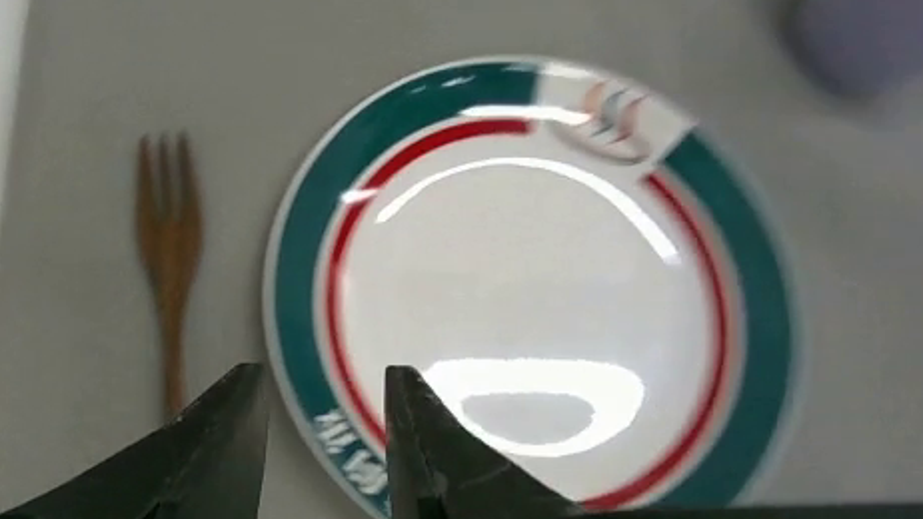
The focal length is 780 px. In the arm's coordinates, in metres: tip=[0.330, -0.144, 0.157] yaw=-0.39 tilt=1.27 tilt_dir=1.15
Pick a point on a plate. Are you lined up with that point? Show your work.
Plate: at (532, 286)
Going straight down, the gripper lands at: (317, 482)
Offset right in the picture ~ 0.083 m
Offset up in the picture ~ 0.075 m
Picture right, in the arm's axes = (cos(yaw), sin(yaw)) = (cos(-0.39), sin(-0.39)) = (0.925, -0.380)
Picture up, in the arm's axes = (-sin(yaw), cos(yaw)) = (0.380, 0.925)
Move = offset right * picture right + offset up * picture up = 0.083 * (0.925, -0.380) + 0.075 * (0.380, 0.925) = (0.105, 0.038) m
New position = tip + move = (0.330, -0.144) + (0.105, 0.038) = (0.435, -0.106) m
Length of the move = sqrt(0.105**2 + 0.038**2) = 0.112 m
Lined up (within 0.02 m)? 0.112 >= 0.02, so no
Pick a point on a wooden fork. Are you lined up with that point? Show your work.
Wooden fork: at (170, 276)
Going straight down, the gripper lands at: (317, 482)
Offset right in the picture ~ -0.055 m
Offset up in the picture ~ 0.070 m
Picture right, in the arm's axes = (cos(yaw), sin(yaw)) = (cos(-0.39), sin(-0.39)) = (0.925, -0.380)
Picture up, in the arm's axes = (-sin(yaw), cos(yaw)) = (0.380, 0.925)
Move = offset right * picture right + offset up * picture up = -0.055 * (0.925, -0.380) + 0.070 * (0.380, 0.925) = (-0.024, 0.086) m
New position = tip + move = (0.330, -0.144) + (-0.024, 0.086) = (0.306, -0.058) m
Length of the move = sqrt((-0.024)**2 + 0.086**2) = 0.089 m
Lined up (within 0.02 m)? 0.089 >= 0.02, so no
